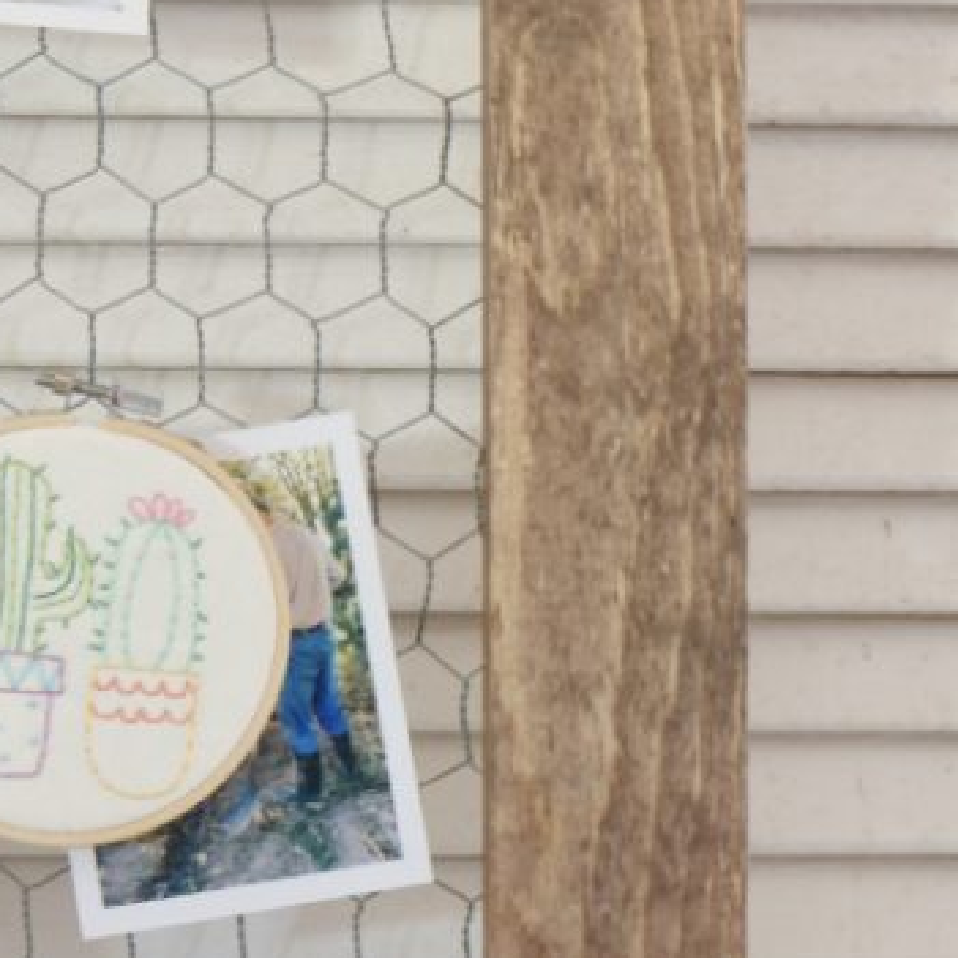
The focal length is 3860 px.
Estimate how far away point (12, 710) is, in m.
1.331
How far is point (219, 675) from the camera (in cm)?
133.0
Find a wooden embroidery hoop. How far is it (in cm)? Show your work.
Pixel: (211, 768)
Endpoints: (36, 416), (99, 844)
Size in the image = sqrt((99 - 36)^2 + (844 - 416)^2) = 433 px
Physical size: about 15.0 cm
Depth = focal length * physical size / size in the image = 3860 * 15.0 / 433 = 133.7 cm
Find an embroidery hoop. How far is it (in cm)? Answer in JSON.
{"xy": [216, 653], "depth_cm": 133.0}
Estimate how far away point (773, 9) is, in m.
1.422
